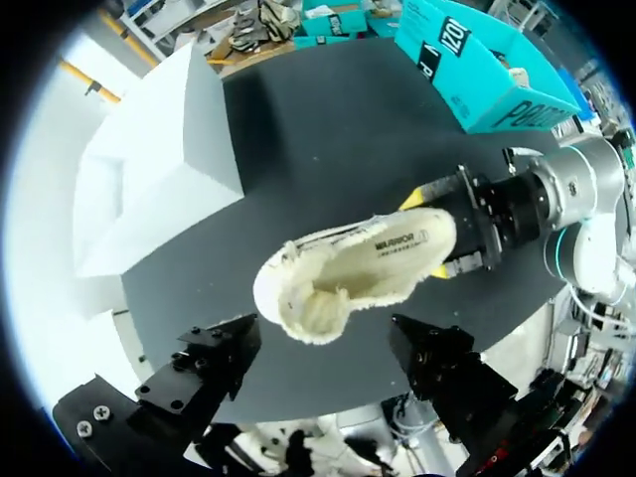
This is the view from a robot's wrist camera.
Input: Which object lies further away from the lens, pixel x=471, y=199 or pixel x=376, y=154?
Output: pixel x=376, y=154
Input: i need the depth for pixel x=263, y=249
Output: 0.287 metres
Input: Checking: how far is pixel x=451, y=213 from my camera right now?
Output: 0.266 metres
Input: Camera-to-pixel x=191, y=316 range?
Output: 0.295 metres
